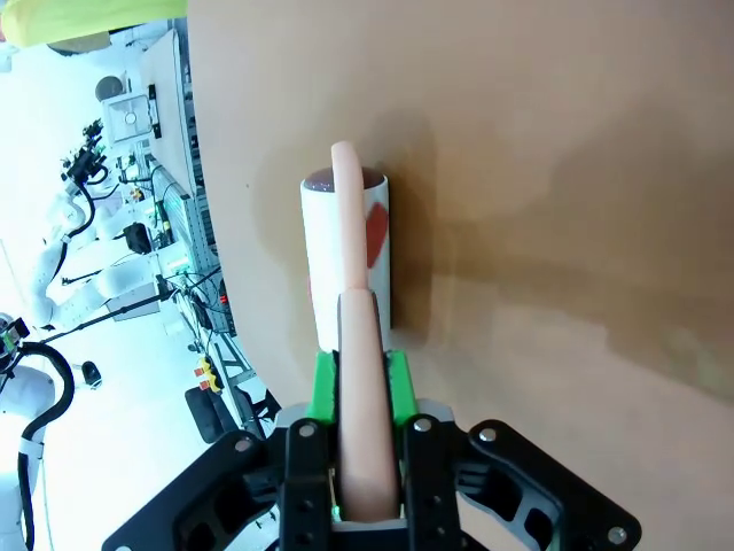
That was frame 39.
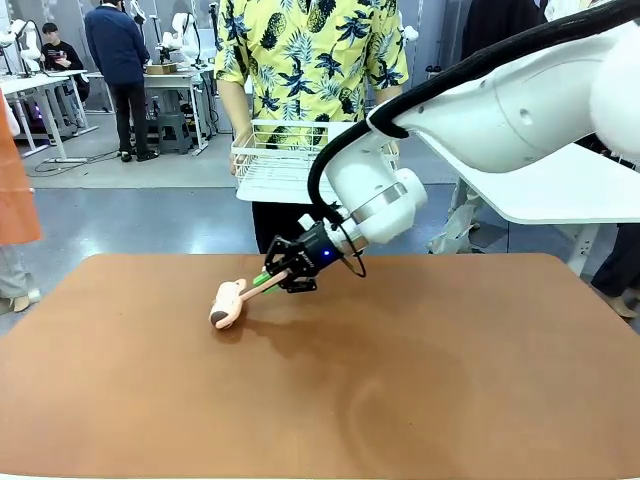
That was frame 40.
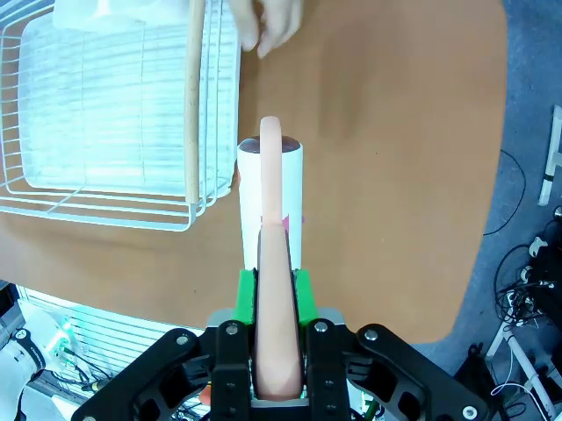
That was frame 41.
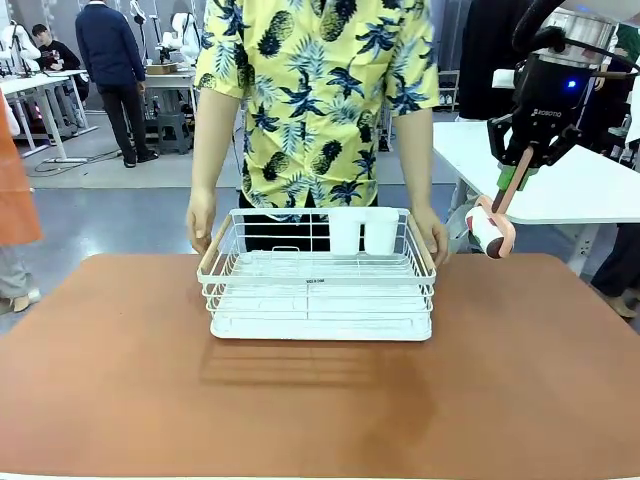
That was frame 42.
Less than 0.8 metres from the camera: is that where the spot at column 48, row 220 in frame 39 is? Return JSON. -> {"result": false}
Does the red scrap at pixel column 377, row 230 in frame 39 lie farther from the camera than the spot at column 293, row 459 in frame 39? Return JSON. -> {"result": true}
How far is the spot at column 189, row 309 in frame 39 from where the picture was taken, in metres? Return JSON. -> {"result_m": 1.91}
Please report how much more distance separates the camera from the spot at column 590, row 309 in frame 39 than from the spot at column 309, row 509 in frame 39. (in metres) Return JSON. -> {"result_m": 0.06}
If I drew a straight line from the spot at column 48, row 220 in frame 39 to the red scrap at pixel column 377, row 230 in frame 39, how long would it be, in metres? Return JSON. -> {"result_m": 1.62}
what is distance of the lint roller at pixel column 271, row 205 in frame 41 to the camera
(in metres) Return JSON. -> {"result_m": 0.17}
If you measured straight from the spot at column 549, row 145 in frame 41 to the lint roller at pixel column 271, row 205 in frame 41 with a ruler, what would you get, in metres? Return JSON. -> {"result_m": 1.52}
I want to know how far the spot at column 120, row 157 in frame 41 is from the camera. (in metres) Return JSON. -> {"result_m": 0.44}
